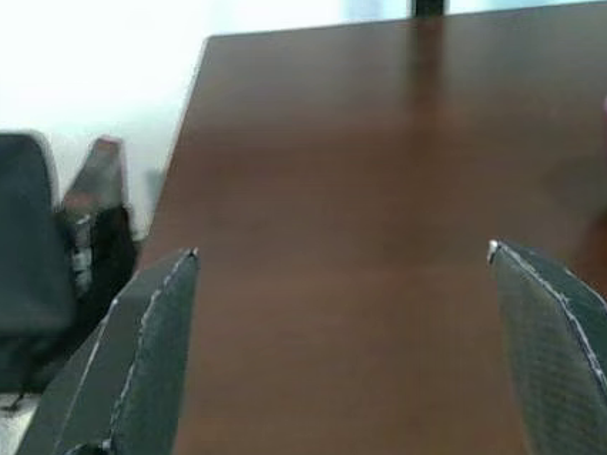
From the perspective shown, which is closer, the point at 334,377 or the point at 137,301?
the point at 137,301

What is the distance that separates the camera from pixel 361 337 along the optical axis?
0.987ft

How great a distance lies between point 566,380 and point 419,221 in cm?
29.5

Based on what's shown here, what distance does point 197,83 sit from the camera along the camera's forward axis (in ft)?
1.952

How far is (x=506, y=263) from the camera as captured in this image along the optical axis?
10.5 cm

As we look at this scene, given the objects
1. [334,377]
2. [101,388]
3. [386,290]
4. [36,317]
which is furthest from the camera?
[36,317]

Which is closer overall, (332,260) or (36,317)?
(332,260)

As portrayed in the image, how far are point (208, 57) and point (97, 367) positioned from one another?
0.627 m

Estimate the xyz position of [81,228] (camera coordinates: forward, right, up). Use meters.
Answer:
(0.905, -0.346, -0.001)

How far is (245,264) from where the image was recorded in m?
0.354

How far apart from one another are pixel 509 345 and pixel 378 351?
19.0 centimetres

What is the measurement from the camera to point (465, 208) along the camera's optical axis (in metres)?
0.380

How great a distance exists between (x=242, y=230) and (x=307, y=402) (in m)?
0.142

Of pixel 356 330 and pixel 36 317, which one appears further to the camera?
pixel 36 317

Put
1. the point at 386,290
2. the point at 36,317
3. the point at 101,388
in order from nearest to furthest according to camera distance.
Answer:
the point at 101,388 < the point at 386,290 < the point at 36,317

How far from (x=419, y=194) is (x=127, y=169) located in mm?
872

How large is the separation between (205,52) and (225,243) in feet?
1.224

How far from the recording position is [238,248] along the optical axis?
1.201ft

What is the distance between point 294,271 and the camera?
34.5 cm

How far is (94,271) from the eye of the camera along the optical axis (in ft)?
3.118

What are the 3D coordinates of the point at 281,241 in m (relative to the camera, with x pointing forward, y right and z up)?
(0.370, -0.014, -0.008)

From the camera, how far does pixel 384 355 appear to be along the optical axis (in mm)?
290

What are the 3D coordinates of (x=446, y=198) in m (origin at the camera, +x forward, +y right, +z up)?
(0.393, 0.096, 0.020)
